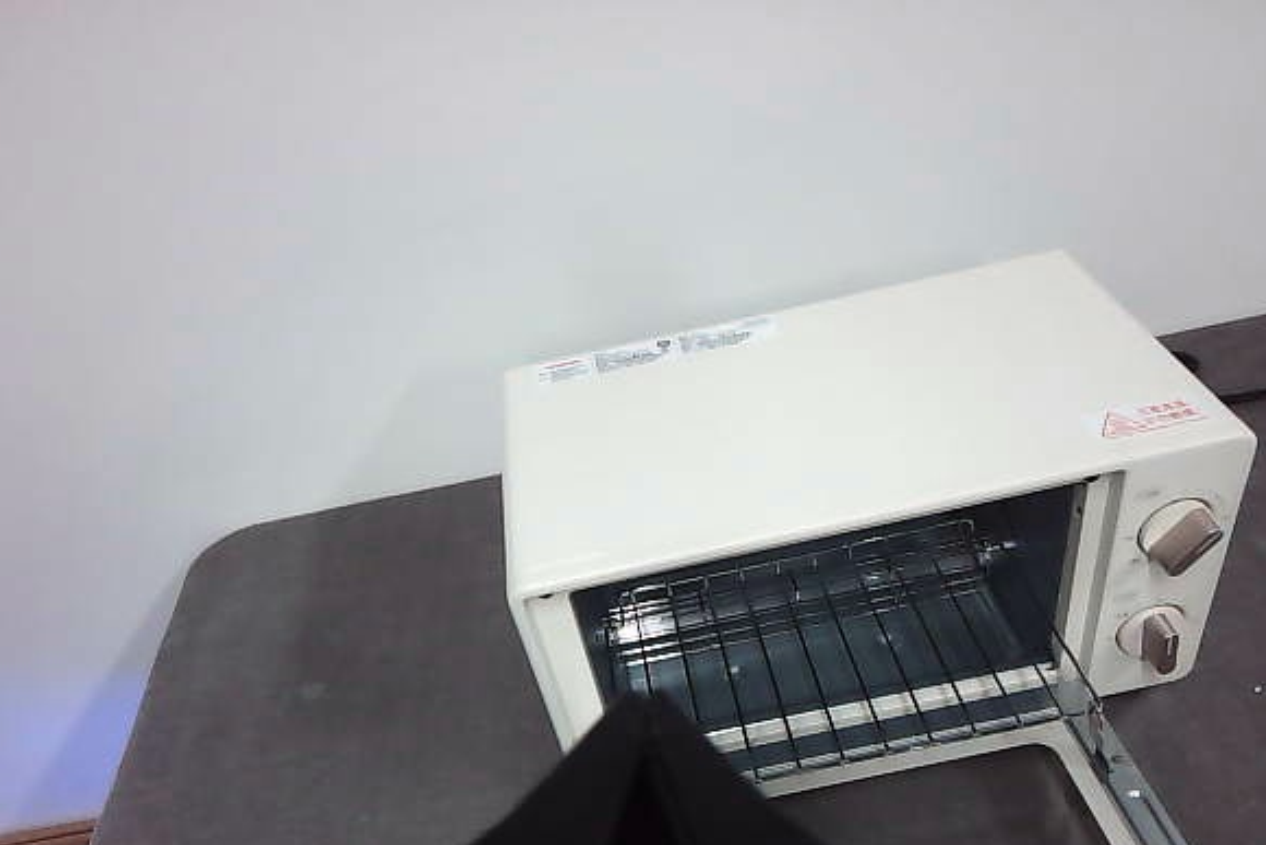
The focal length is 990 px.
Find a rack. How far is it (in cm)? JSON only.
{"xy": [872, 645], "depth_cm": 63.1}
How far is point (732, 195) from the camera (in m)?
0.775
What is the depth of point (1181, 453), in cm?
46.3
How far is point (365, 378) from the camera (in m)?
0.837
